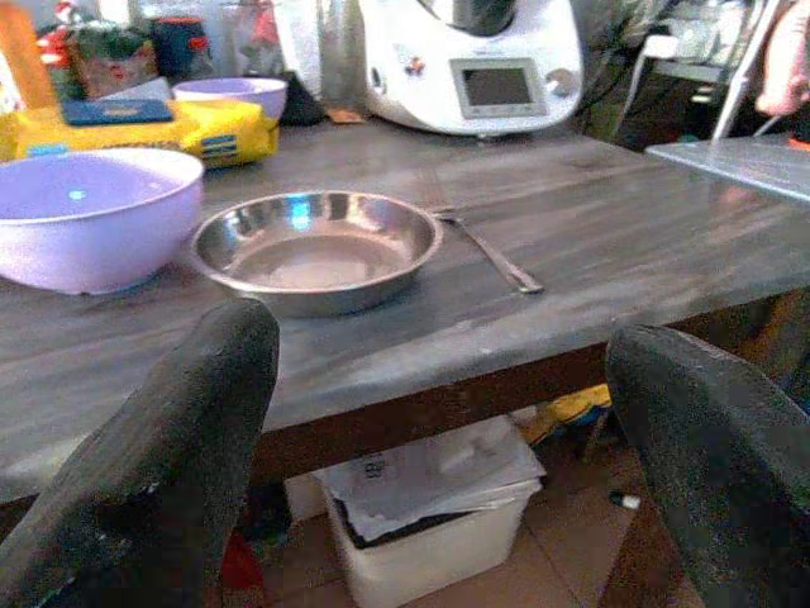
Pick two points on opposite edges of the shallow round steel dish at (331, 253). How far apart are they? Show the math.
Real size ≈ 14.3 cm
Edges: (193, 253), (433, 253)
Size in the image = 433 − 193 = 240 px
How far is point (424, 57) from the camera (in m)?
0.63
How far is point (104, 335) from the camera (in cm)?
27.9
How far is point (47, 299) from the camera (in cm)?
30.8
